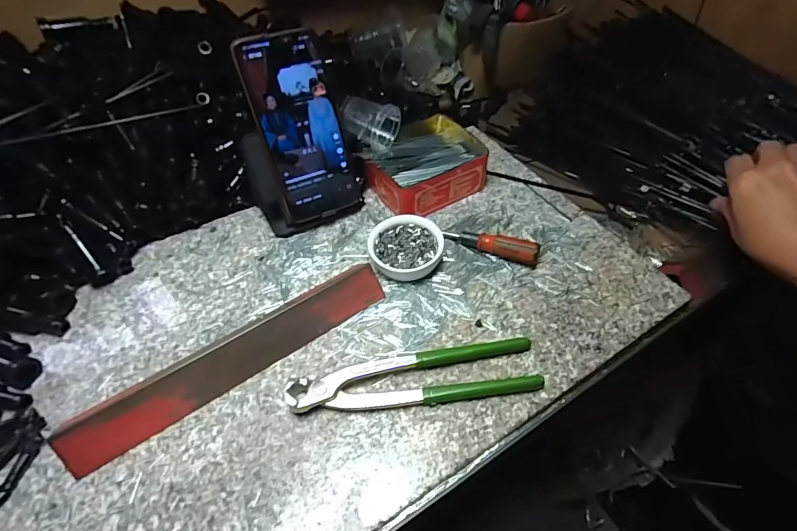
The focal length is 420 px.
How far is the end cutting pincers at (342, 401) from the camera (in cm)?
34.4
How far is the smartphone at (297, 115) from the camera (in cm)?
40.9
